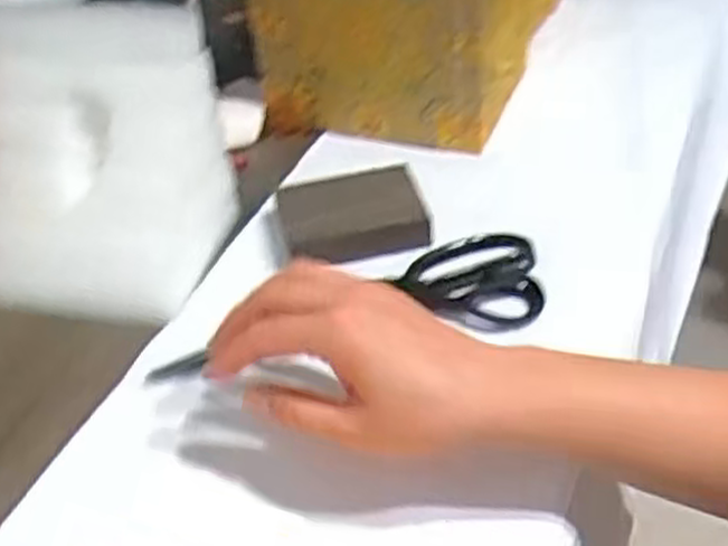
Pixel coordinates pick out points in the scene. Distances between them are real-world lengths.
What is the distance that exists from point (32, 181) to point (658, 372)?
415 mm

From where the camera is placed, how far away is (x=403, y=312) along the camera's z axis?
410 millimetres

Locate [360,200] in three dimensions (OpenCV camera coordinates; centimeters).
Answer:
(-0.2, -4.8, 59.7)

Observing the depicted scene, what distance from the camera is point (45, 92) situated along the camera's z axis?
58.0 centimetres

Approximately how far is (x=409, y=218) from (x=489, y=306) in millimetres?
82

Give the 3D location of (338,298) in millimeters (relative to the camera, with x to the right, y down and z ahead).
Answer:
(-12, 12, 413)

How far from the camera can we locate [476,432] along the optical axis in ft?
1.323

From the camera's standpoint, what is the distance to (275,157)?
715 mm

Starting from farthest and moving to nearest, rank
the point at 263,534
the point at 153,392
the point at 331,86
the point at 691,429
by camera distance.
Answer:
the point at 331,86 > the point at 153,392 > the point at 263,534 > the point at 691,429

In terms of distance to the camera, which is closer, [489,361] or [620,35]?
[489,361]

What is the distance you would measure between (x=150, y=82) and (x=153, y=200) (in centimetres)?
7.7

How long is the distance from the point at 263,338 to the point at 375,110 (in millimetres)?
323

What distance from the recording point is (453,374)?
1.307 feet

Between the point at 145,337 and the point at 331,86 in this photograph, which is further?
the point at 331,86

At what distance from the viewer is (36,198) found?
0.595m

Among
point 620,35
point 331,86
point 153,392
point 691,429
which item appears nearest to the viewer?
point 691,429

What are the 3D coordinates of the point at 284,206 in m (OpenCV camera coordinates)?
(-0.056, -0.047, 0.626)

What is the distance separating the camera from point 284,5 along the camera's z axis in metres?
0.654

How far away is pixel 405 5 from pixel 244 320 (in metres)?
0.289

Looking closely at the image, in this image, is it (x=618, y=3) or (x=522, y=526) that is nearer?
(x=522, y=526)

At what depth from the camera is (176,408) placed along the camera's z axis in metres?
0.511

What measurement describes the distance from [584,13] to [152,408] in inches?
23.24

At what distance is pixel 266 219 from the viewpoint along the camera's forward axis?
2.066 feet
